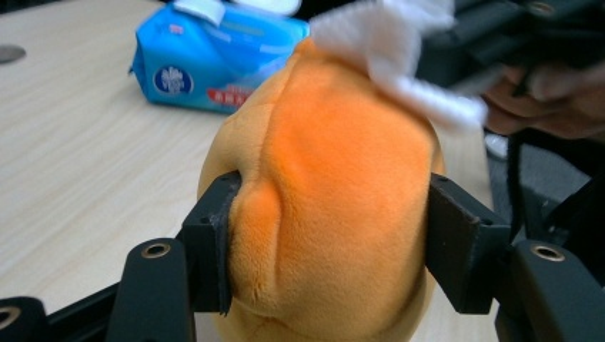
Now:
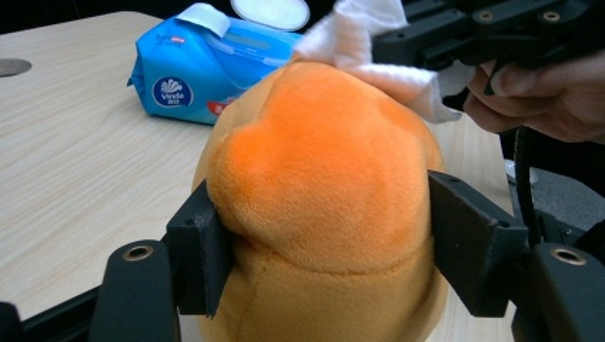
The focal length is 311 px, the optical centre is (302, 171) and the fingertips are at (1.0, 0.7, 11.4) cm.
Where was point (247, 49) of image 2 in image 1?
[244, 35]
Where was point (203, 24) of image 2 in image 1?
[200, 12]
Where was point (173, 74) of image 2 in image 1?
[173, 63]
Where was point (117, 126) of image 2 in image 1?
[120, 113]
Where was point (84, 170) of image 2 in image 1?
[95, 157]
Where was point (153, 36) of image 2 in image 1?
[152, 25]
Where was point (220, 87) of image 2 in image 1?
[219, 75]
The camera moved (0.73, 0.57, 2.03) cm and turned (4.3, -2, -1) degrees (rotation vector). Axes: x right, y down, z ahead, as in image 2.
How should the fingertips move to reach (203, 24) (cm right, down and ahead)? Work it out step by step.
Same point in image 1: (200, 12)
Lens distortion: small
With the camera's turn undone = (200, 12) rotated by (-4.3, 2, 1) degrees = (218, 40)
Parallax in y = 40 - 24 = 16 px
Pixels from centre = 40 - 171 = -131 px
Depth = (focal length * move down - pixels from centre * move ahead) / parallax = (311 * 0.57 - (-131) * 2.03) / 16 = (177.27 - (-265.93)) / 16 = 443.2 / 16 = 27.7 cm
Right of the camera = (x - centre x) * depth / focal length = (203 - 302) * 27.7 / 311 = -8.8 cm
Down from the camera = (y - centre y) * depth / focal length = (24 - 171) * 27.7 / 311 = -13.1 cm
From the fingertips = (right, down, depth) - fingertips = (-8.8, -13.1, 27.7) - (1.0, 0.7, 11.4) = (-9.8, -13.8, 16.3) cm
If I closed now, would that point be between the fingertips? no
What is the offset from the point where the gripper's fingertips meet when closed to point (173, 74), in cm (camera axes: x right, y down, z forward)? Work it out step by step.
Same point in image 1: (173, 63)
Lens distortion: small
With the camera's turn undone = (173, 63) rotated by (-4.3, 2, 1) degrees = (190, 88)
Parallax in x = 190 - 173 = 17 px
Pixels from centre = 190 - 302 = -112 px
Depth = (focal length * move right - pixels from centre * move ahead) / parallax = (311 * 0.73 - (-112) * 2.03) / 17 = (227.03 - (-227.36)) / 17 = 454.39 / 17 = 26.7 cm
Right of the camera = (x - centre x) * depth / focal length = (173 - 302) * 26.7 / 311 = -11.1 cm
Down from the camera = (y - centre y) * depth / focal length = (74 - 171) * 26.7 / 311 = -8.3 cm
From the fingertips = (right, down, depth) - fingertips = (-11.1, -8.3, 26.7) - (1.0, 0.7, 11.4) = (-12.1, -9.0, 15.3) cm
If I closed now, would that point be between the fingertips? no
